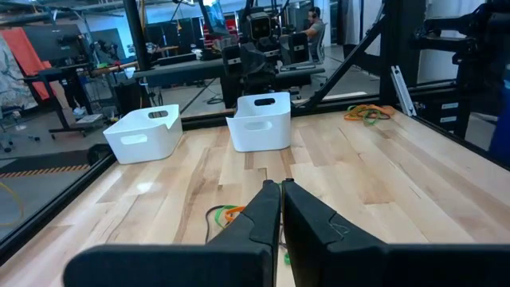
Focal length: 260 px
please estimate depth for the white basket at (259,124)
Close to 53.5 centimetres.

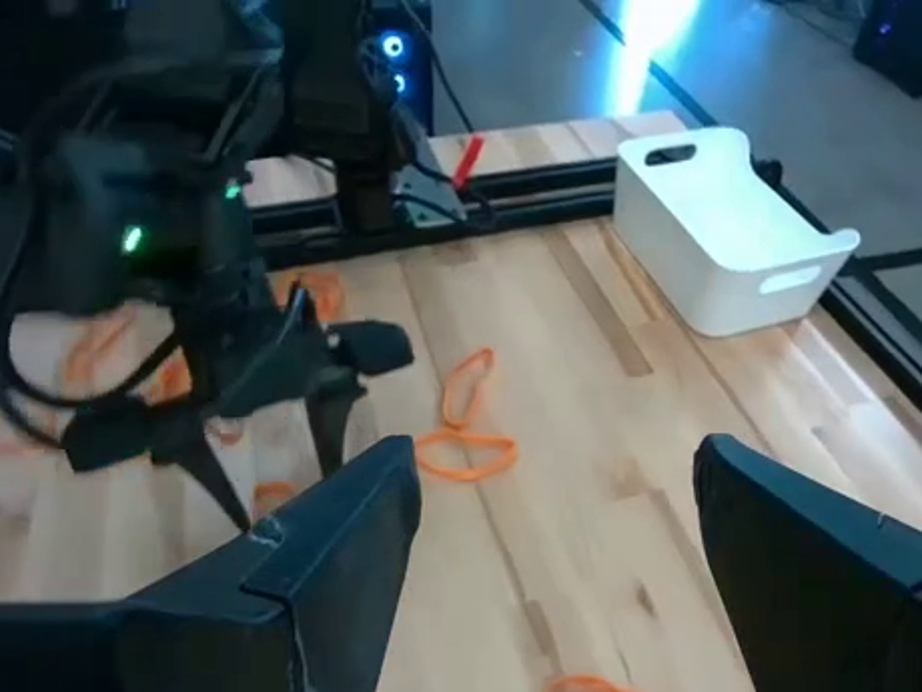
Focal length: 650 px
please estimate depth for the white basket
Close to 49.5 centimetres.

